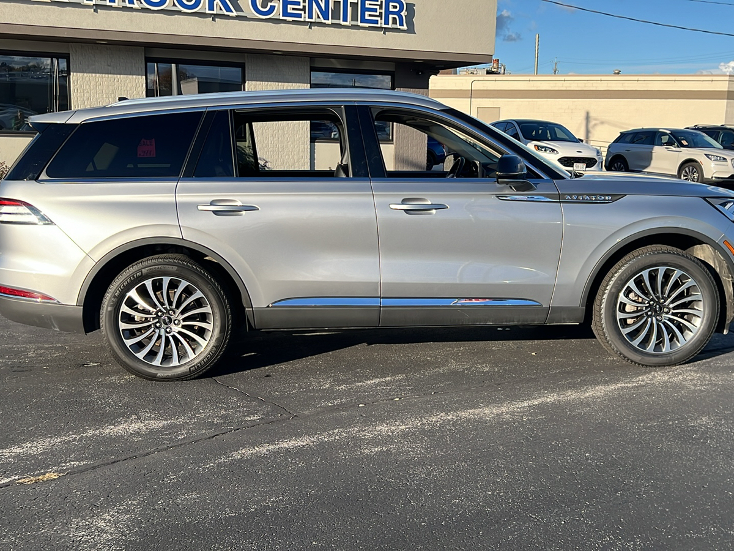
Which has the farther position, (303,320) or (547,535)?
(303,320)

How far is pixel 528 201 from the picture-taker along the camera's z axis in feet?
16.6

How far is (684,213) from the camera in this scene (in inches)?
206

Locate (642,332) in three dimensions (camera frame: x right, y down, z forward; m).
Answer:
(1.93, 0.40, 5.31)

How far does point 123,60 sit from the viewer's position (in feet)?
53.5

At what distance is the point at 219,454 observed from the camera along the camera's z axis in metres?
3.93

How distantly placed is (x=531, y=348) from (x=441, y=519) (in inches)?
108

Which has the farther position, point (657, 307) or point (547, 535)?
point (657, 307)

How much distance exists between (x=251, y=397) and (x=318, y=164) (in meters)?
2.62

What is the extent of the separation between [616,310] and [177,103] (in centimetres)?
330

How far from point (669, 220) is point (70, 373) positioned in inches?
167

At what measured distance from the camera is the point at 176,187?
4.93 metres

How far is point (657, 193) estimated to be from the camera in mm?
5218

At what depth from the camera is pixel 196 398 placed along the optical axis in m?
4.77

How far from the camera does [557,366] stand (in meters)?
5.36

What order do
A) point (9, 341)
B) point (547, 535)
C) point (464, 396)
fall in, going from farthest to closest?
point (9, 341) > point (464, 396) > point (547, 535)

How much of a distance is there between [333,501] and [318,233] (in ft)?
6.53

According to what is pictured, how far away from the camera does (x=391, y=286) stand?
5.02m

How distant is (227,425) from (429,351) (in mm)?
1931

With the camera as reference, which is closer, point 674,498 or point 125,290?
point 674,498

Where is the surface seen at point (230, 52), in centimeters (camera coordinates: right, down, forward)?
(-301, -492, 1695)

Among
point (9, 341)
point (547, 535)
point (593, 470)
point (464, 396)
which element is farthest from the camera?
point (9, 341)

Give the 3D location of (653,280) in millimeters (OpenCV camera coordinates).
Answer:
(1997, 36, 5269)
